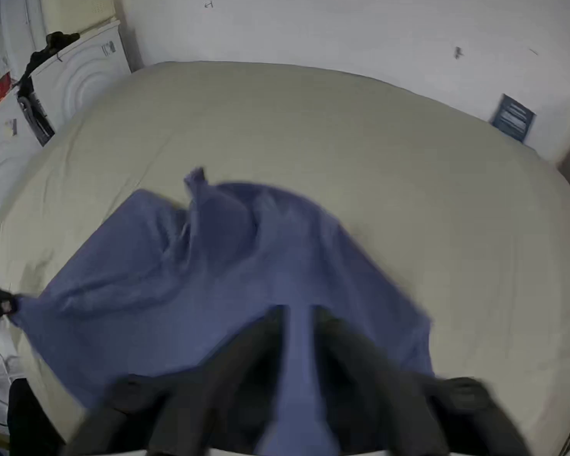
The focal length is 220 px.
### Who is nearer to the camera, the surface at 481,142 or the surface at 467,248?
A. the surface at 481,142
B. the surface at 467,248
B

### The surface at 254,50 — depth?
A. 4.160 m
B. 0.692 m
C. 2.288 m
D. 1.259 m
B

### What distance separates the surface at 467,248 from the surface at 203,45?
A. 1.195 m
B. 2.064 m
A

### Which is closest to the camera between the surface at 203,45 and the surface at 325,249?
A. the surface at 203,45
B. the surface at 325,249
B

